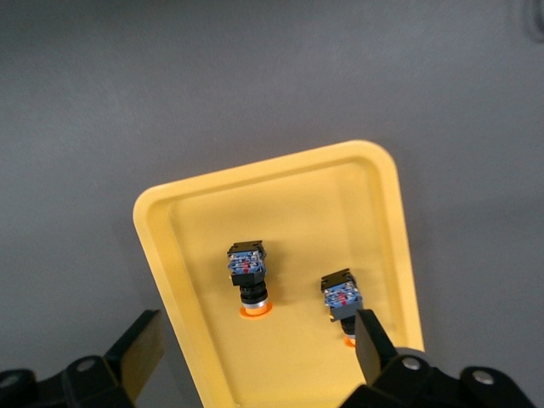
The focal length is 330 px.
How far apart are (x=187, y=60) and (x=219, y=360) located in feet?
1.150

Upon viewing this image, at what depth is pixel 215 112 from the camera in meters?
0.332

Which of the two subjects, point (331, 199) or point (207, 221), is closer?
point (331, 199)

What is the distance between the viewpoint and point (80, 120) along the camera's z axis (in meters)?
0.353

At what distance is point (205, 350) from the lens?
395mm

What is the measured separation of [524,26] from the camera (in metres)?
0.278

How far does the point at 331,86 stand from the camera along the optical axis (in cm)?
31.1

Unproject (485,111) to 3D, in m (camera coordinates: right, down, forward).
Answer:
(0.194, -0.086, 0.300)

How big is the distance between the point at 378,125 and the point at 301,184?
94mm

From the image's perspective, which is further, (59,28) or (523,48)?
(59,28)

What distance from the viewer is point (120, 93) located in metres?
0.339

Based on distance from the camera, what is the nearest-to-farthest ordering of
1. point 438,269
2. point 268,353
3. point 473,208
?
point 473,208 → point 438,269 → point 268,353

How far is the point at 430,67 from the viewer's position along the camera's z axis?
296 mm

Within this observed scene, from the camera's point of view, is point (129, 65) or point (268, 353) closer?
point (129, 65)

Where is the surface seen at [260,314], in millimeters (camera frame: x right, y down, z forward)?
(-15, 118, 355)

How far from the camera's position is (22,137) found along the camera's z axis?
1.205 feet

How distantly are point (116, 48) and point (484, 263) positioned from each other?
435mm

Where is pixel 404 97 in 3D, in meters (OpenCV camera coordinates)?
(0.121, -0.101, 0.305)

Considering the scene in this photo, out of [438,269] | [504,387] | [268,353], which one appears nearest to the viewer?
[504,387]

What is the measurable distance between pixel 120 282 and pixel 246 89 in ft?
0.911

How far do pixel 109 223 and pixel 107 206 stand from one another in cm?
2.0

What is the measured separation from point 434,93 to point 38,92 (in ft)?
1.329

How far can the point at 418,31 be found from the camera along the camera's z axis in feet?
0.948
